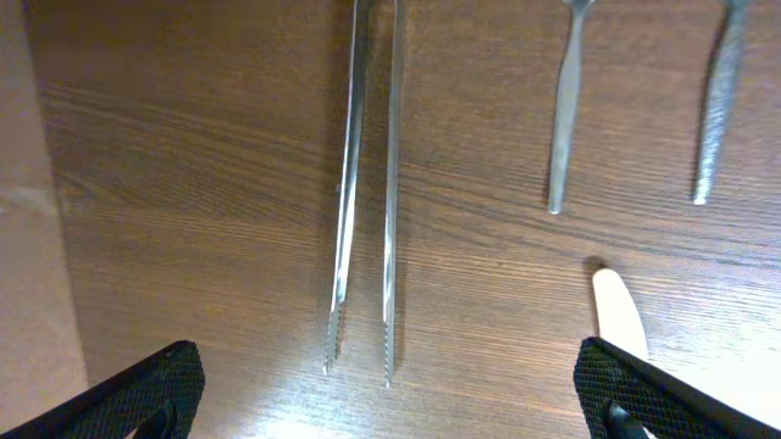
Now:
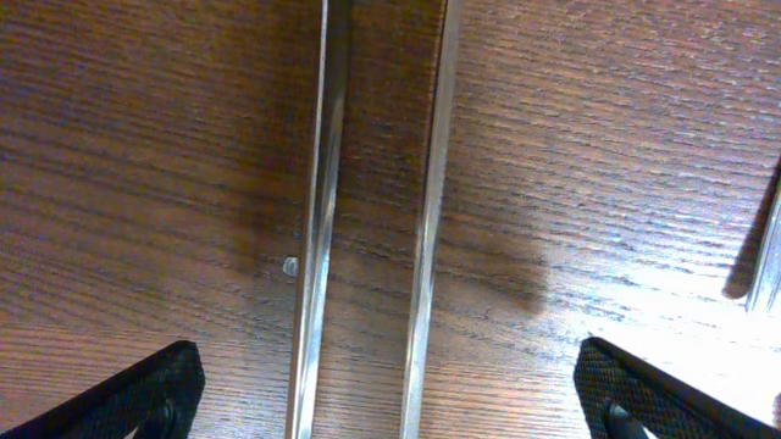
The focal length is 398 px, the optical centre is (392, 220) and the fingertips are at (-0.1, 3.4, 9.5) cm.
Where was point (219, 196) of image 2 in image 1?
[312, 157]
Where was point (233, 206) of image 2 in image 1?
[318, 161]
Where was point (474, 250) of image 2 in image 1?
[419, 180]
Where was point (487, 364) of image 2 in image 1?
[430, 240]
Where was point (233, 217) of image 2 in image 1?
[318, 167]
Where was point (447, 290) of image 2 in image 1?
[408, 201]
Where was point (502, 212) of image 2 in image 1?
[429, 163]
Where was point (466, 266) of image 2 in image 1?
[416, 188]
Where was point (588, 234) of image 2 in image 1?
[471, 173]
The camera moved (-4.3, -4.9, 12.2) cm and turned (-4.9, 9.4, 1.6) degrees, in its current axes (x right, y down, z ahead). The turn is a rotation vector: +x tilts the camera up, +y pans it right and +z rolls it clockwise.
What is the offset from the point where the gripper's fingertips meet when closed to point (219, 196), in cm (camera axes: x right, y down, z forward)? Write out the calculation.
In image 1: (312, 157)
Lens distortion: small
Corrected for the turn = (312, 157) rotated by (4.9, -9.4, -1.6) degrees = (237, 121)
Disparity in y = 121 - 196 = -75 px
Pixels from centre = 121 - 220 = -99 px
Depth = (focal length * move down - pixels from centre * move ahead) / disparity = (398 * (-4.9) - (-99) * 12.2) / (-75) = (-1950.2 - (-1207.8)) / (-75) = -742.4 / (-75) = 9.9 cm
Right of the camera = (x - centre x) * depth / focal length = (219 - 392) * 9.9 / 398 = -4.3 cm
Down from the camera = (y - centre y) * depth / focal length = (196 - 220) * 9.9 / 398 = -0.6 cm
Offset = (right, down, depth) - fingertips = (-4.3, -0.6, 9.9) - (-0.1, 3.4, 9.5) = (-4.2, -4.0, 0.4) cm
Would closing now pinch that exact spot? no
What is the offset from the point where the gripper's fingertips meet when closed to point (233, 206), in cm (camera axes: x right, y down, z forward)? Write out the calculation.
In image 1: (318, 161)
Lens distortion: small
Corrected for the turn = (318, 161) rotated by (4.9, -9.4, -1.6) degrees = (243, 125)
Disparity in y = 125 - 206 = -81 px
Pixels from centre = 125 - 220 = -95 px
Depth = (focal length * move down - pixels from centre * move ahead) / disparity = (398 * (-4.9) - (-95) * 12.2) / (-81) = (-1950.2 - (-1159)) / (-81) = -791.2 / (-81) = 9.8 cm
Right of the camera = (x - centre x) * depth / focal length = (233 - 392) * 9.8 / 398 = -3.9 cm
Down from the camera = (y - centre y) * depth / focal length = (206 - 220) * 9.8 / 398 = -0.3 cm
Offset = (right, down, depth) - fingertips = (-3.9, -0.3, 9.8) - (-0.1, 3.4, 9.5) = (-3.8, -3.7, 0.3) cm
Would closing now pinch that exact spot? no
